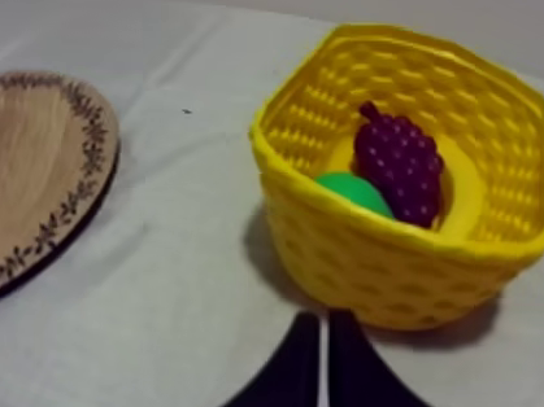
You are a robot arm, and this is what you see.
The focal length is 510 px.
Prompt: Along the viewing direction, how far away is the spot at (490, 355)? (in inches) Round it. Say it as you would aloud.
Response: twelve inches

Prompt: depth of the spot at (40, 42) relative to the spot at (425, 61), how much more
(in inches) Round it. Say it as you would aloud.
Response: six inches

Prompt: Range to the spot at (470, 201)? (in inches) Round it. Say it as you would aloud.
Response: fourteen inches

Prompt: Is the spot at (482, 138) more than 6.7 inches from where the picture was taken?
Response: yes

Prompt: What distance is the spot at (512, 126) from the camera at? (in inches) Round it. Say it as you would aloud.
Response: fifteen inches

Prompt: Estimate how far from the lens the spot at (542, 285) is. (in inches) Round it. Say it as you would aloud.
Response: thirteen inches

